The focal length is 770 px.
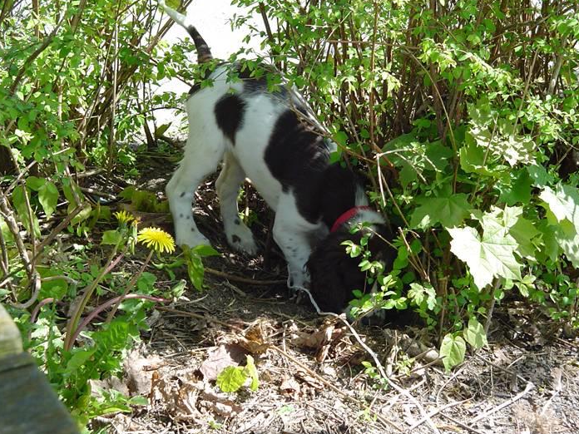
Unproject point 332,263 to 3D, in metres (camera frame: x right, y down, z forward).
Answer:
(0.22, 0.24, 3.91)

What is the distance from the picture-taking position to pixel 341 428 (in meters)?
2.86

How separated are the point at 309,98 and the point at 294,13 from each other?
1.61ft

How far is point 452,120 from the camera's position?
3.43 m

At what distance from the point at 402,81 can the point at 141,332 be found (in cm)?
174

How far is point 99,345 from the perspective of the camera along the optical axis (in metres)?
2.55

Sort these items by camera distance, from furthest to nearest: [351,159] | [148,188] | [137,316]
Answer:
[148,188] > [351,159] > [137,316]

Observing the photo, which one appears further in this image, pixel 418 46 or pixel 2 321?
pixel 418 46

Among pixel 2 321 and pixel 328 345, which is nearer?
pixel 2 321

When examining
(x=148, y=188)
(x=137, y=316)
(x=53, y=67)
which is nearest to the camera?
(x=137, y=316)

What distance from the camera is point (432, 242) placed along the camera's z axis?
11.5 feet

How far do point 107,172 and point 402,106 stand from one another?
1.96 metres

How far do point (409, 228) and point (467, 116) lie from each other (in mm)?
662

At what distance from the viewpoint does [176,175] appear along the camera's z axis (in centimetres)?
465

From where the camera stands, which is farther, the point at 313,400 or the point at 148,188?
the point at 148,188

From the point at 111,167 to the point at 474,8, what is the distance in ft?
8.49

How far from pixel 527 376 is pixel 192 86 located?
2598mm

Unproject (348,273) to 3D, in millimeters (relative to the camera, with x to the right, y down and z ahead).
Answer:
(298, 285, 3923)

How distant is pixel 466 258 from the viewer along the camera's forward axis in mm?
2877

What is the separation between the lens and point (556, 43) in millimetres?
3209

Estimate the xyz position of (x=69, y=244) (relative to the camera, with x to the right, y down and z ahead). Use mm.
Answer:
(-1101, 140, 3875)

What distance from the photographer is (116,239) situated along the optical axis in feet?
9.21

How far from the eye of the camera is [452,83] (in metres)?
3.30
